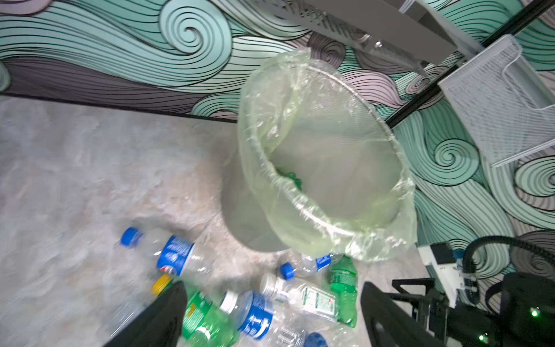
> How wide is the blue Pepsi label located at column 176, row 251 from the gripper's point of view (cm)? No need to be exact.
4 cm
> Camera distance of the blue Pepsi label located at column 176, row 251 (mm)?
328 mm
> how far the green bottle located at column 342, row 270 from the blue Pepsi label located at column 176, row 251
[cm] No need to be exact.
35 cm
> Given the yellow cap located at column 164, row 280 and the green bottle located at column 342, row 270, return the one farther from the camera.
The green bottle
